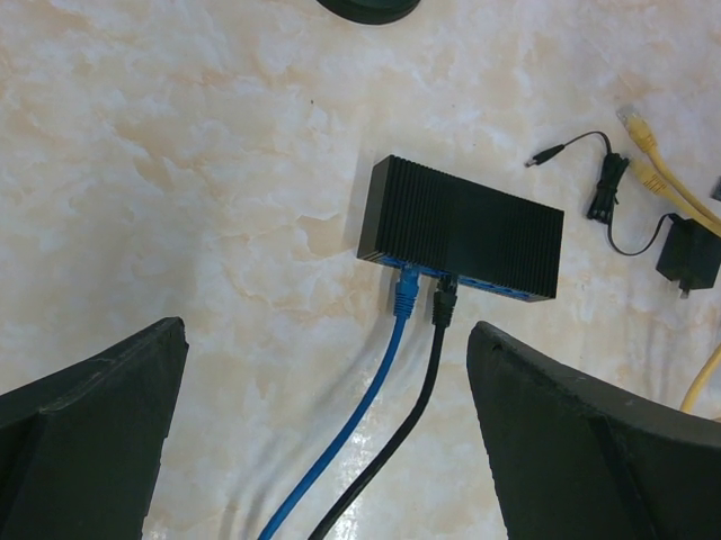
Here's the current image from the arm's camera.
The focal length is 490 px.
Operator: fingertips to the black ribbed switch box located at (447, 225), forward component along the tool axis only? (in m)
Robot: 0.145 meters
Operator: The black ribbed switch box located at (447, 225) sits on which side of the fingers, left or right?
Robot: right
